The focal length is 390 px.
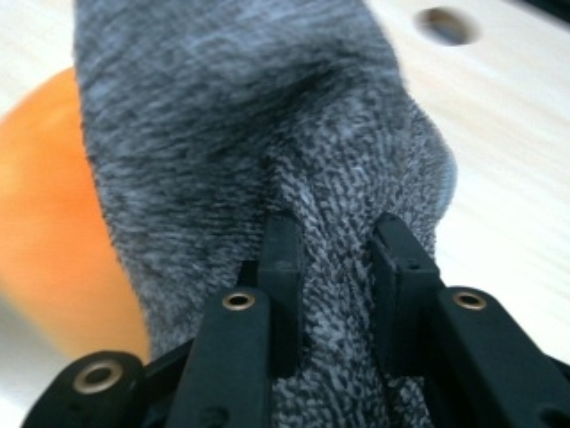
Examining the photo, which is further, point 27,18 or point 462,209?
point 27,18

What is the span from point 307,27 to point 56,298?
0.091m

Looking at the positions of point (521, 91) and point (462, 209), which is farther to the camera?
point (521, 91)

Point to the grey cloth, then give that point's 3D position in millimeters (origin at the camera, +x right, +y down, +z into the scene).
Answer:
(276, 134), at (-2, -18, 89)

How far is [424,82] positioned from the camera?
0.298 metres

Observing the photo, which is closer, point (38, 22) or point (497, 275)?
point (497, 275)

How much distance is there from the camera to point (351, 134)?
89 mm

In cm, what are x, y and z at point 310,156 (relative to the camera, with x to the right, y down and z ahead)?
(0.6, -1.3, 8.9)

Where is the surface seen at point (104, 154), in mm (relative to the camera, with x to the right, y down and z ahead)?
(-40, -13, 86)

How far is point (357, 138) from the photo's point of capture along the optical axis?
8.9 cm

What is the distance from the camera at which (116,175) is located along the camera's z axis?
87mm

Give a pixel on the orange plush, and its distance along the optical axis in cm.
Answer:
[34, 214], 9.8 cm

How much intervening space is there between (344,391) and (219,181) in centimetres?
5.3

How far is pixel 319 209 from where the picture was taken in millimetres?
89

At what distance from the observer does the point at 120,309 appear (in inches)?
3.99

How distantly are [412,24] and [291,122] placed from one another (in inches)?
11.83

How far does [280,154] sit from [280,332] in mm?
40

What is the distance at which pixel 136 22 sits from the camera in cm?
7.8

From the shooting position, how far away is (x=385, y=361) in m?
0.079
